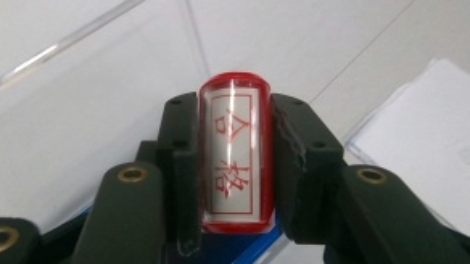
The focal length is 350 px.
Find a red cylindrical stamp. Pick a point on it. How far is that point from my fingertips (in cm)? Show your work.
Where the fingertips would meet: at (224, 141), depth ≈ 10.8 cm
Red cylindrical stamp: at (235, 144), depth ≈ 10.3 cm
Ahead = object depth - fingertip depth = 10.3 - 10.8 = -0.5 cm
Right of the fingertips ≈ 0.3 cm
Down from the fingertips ≈ 0.1 cm
Distance = √(ahead² + right² + down²) = √((-0.5)² + 0.3² + 0.1²) = 0.6 cm
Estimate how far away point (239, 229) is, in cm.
10.2
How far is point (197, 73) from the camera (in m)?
0.248
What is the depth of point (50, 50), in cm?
25.1
